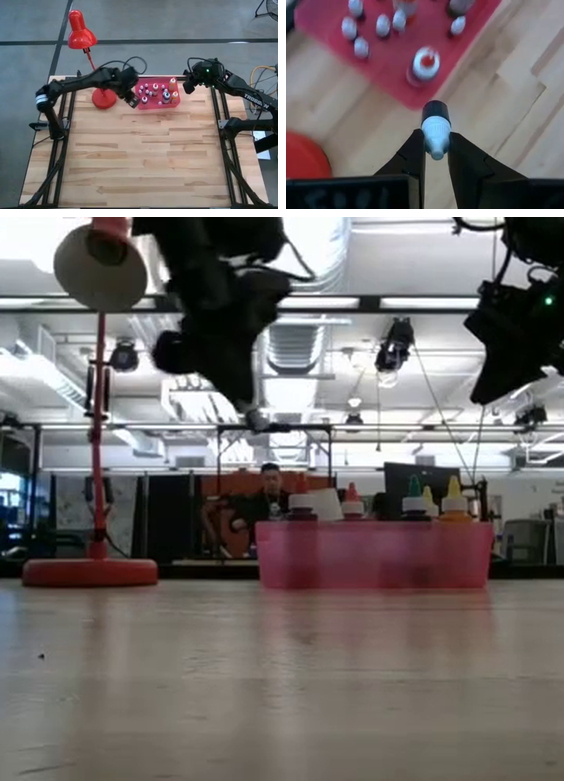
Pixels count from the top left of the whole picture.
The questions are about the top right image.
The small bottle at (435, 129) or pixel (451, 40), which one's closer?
small bottle at (435, 129)
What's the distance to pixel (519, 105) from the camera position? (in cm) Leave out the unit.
31.9
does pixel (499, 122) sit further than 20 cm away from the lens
Yes
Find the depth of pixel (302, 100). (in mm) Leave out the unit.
265
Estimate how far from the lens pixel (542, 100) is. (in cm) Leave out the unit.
32.7
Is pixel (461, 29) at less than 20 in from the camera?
Yes
